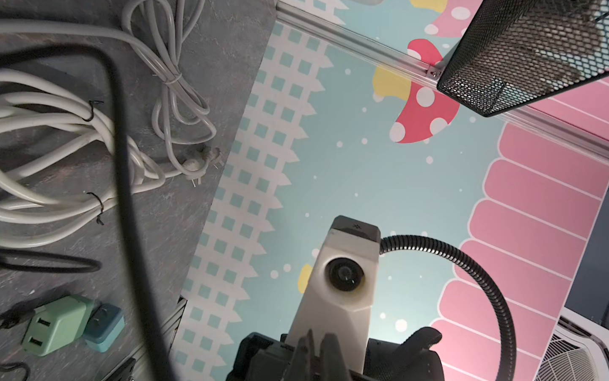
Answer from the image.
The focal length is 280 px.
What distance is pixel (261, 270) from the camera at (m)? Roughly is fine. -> Around 0.75 m.
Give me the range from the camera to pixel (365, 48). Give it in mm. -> Around 708 mm.
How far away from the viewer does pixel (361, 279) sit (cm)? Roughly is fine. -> Around 16 cm.
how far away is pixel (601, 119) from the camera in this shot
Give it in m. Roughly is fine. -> Around 0.62 m.
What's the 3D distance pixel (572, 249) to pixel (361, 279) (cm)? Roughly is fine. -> Around 86 cm.
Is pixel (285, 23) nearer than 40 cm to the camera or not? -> No.
